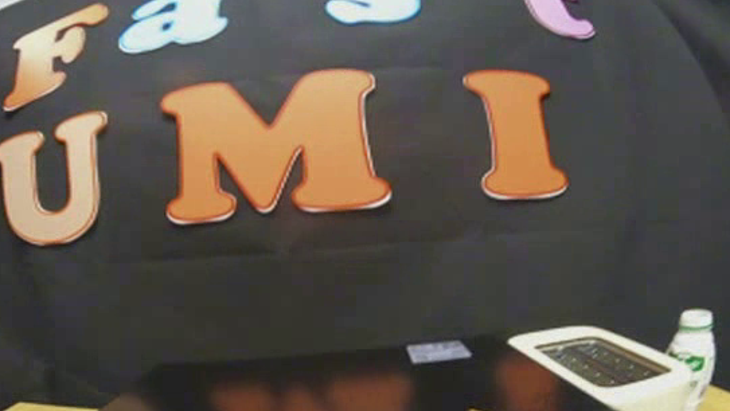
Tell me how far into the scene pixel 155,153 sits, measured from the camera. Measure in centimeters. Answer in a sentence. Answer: The depth is 69.7 centimetres.
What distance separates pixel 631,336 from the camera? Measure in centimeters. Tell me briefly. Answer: Maybe 70.2 centimetres.
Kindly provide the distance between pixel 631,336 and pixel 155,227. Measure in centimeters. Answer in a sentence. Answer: They're about 90.7 centimetres apart.
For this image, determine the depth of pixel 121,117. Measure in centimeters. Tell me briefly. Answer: Looks like 70.0 centimetres.
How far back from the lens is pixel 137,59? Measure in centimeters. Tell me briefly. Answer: Estimated at 71.3 centimetres.
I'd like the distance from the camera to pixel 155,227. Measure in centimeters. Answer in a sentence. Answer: It's roughly 68.4 centimetres from the lens.
